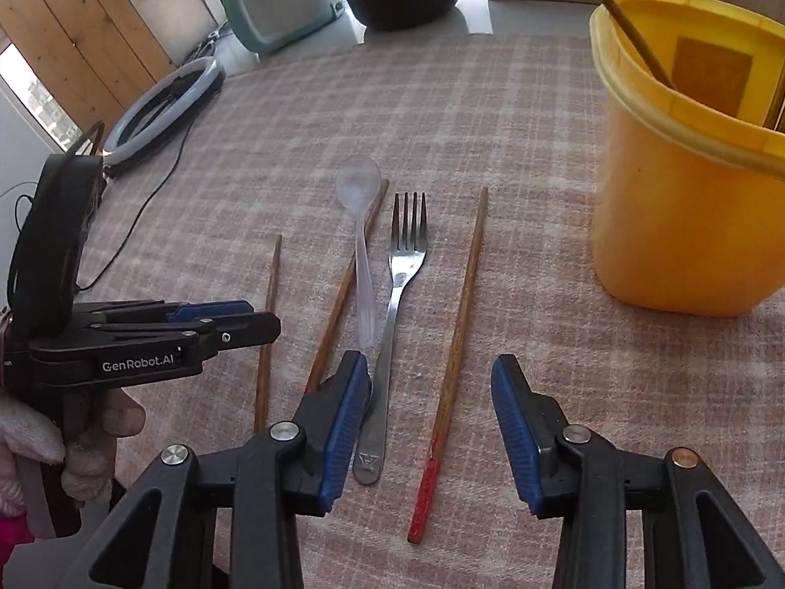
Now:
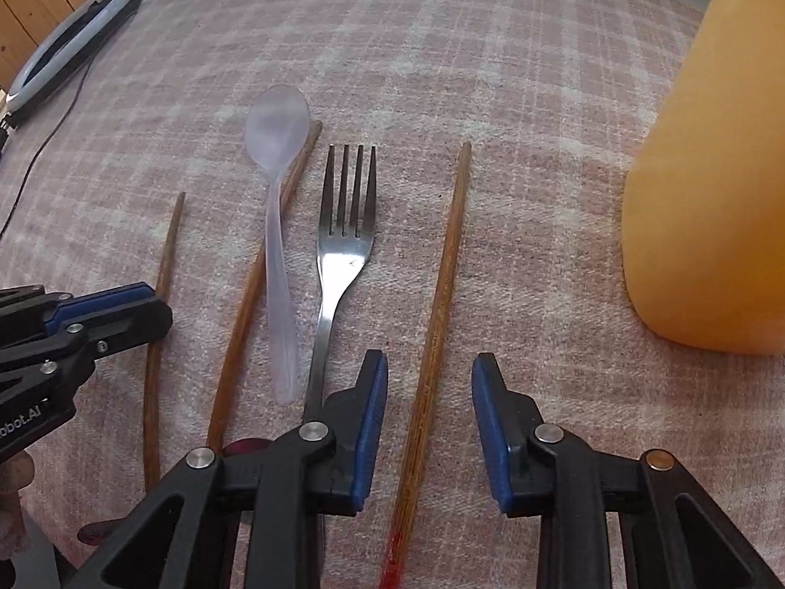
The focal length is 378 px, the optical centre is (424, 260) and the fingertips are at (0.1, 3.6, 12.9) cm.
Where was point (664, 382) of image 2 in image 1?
[630, 334]
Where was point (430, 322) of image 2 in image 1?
[461, 299]
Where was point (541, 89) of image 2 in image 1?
[538, 145]
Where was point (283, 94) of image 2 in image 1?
[360, 161]
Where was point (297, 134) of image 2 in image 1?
[373, 188]
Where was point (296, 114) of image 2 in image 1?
[371, 175]
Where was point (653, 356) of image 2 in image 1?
[619, 316]
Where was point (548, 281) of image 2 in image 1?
[540, 270]
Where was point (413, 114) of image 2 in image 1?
[450, 171]
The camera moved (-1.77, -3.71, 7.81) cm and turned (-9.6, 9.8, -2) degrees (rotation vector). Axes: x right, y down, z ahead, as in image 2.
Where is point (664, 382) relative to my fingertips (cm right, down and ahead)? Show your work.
Same point in image 1: (630, 334)
Lens distortion: too large to triangulate
Depth: about 12.2 cm
Right of the camera: about 9.5 cm
Down from the camera: about 4.9 cm
Offset = (right, down, depth) - fingertips = (9.5, 4.9, 12.2) - (0.1, 3.6, 12.9) = (9.4, 1.3, -0.7) cm
Would the fingertips close on that exact spot? no
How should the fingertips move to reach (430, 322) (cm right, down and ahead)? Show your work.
Same point in image 1: (461, 299)
Lens distortion: small
With the camera's turn undone = (461, 299) rotated by (9.6, -9.8, 2) degrees = (396, 235)
Parallax in y = 235 - 322 = -87 px
Pixels from centre = 235 - 260 = -25 px
Depth = (focal length * move down - pixels from centre * move ahead) / parallax = (378 * (-3.71) - (-25) * 7.81) / (-87) = (-1402.38 - (-195.25)) / (-87) = -1207.13 / (-87) = 13.9 cm
Right of the camera = (x - centre x) * depth / focal length = (430 - 424) * 13.9 / 378 = 0.2 cm
Down from the camera = (y - centre y) * depth / focal length = (322 - 260) * 13.9 / 378 = 2.3 cm
Offset = (right, down, depth) - fingertips = (0.2, 2.3, 13.9) - (0.1, 3.6, 12.9) = (0.1, -1.3, 1.0) cm
Would the fingertips close on that exact spot? maybe
